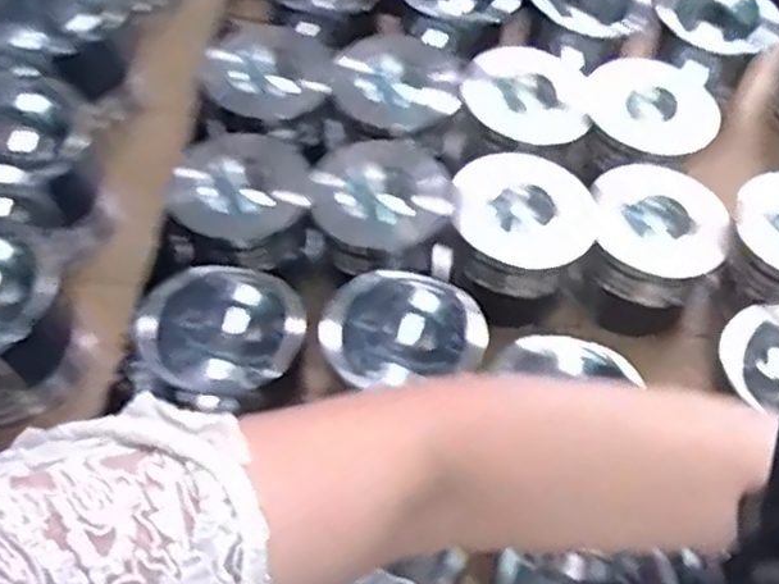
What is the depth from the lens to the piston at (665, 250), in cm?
73.0
